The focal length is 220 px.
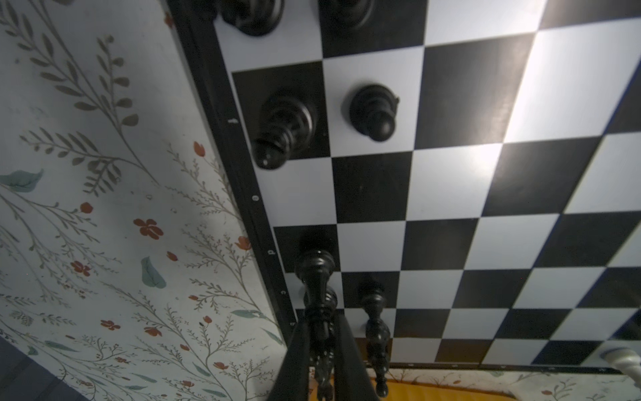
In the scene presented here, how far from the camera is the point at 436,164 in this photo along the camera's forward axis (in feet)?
0.290

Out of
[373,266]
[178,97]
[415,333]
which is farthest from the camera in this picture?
[415,333]

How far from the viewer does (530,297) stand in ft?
0.404

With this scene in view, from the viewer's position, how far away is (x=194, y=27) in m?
0.071

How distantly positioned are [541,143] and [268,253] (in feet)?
0.405

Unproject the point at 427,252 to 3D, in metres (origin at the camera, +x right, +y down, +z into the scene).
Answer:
(0.053, 0.024, 0.112)

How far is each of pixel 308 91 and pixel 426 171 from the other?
0.177 feet

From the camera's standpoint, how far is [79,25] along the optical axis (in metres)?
0.087

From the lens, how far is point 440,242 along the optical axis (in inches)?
4.26

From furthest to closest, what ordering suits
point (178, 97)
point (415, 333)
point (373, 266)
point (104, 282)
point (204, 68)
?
point (104, 282)
point (415, 333)
point (373, 266)
point (178, 97)
point (204, 68)

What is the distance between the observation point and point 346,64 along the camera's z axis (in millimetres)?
73

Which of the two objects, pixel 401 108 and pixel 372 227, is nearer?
pixel 401 108

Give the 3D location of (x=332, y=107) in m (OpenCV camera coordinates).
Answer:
(0.004, -0.031, 0.080)

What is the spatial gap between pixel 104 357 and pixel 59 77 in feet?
0.930

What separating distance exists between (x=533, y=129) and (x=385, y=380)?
0.158 meters

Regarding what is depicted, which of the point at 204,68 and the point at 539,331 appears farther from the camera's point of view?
the point at 539,331

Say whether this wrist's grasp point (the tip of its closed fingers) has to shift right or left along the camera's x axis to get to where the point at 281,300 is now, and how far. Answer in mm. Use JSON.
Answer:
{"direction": "left", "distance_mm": 24}

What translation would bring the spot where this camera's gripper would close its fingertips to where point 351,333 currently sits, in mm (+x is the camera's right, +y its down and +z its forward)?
(12, -6, -12)

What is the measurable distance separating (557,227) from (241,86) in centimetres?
14.2

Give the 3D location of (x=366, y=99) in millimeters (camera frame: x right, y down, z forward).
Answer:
(15, -30, 72)

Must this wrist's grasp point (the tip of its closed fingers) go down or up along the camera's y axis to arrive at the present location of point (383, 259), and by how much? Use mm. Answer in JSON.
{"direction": "up", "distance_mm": 23}

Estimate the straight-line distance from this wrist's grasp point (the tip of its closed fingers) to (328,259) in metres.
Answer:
0.030

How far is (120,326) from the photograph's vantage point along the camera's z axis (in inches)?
8.13

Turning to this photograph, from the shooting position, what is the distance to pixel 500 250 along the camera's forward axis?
10.8 cm

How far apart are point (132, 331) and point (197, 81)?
0.243 meters

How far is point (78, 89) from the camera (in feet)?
0.328

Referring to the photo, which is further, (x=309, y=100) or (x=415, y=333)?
(x=415, y=333)
